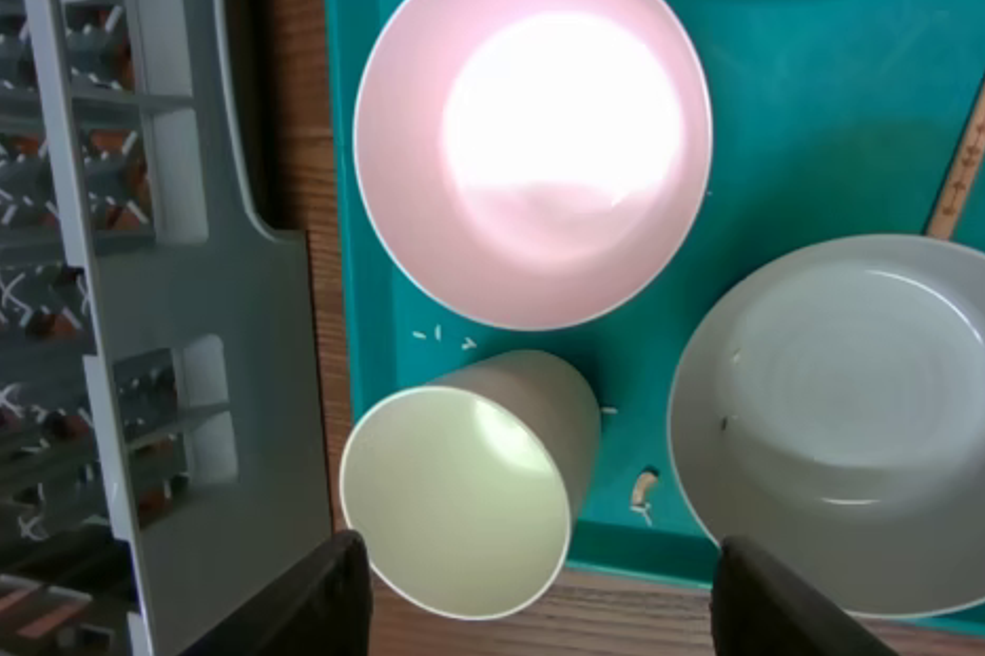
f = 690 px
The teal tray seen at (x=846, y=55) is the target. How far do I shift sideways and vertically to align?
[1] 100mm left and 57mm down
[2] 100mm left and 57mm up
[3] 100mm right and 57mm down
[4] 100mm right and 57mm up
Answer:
4
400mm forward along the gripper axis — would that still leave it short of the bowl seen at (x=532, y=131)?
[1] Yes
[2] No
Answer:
2
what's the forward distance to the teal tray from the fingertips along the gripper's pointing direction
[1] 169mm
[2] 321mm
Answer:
1
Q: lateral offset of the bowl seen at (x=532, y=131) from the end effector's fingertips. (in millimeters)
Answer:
3mm left
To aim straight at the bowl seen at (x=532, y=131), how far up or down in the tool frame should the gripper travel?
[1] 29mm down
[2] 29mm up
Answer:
2
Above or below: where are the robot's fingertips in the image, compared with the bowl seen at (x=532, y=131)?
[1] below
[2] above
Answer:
1
